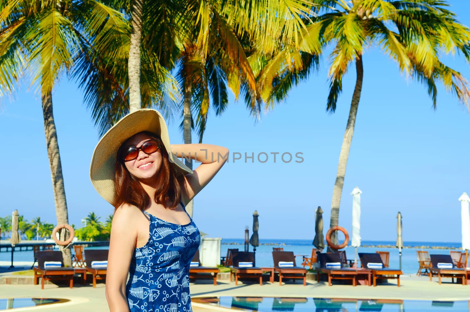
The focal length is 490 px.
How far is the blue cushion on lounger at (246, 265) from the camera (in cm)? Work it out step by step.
Edge pixels: (238, 264), (252, 264)
Real size ≈ 38.7 cm
Size in the image = 252 − 238 = 14 px
Distance = focal length × real size ÷ size in the image = 490 × 38.7 ÷ 14 = 1354.5 cm
